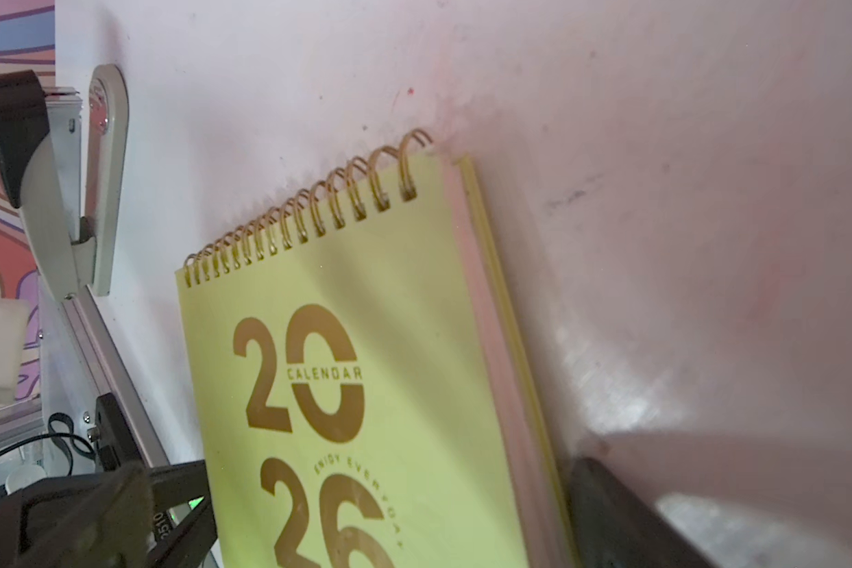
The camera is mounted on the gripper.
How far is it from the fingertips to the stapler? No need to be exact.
0.25 m in a straight line.
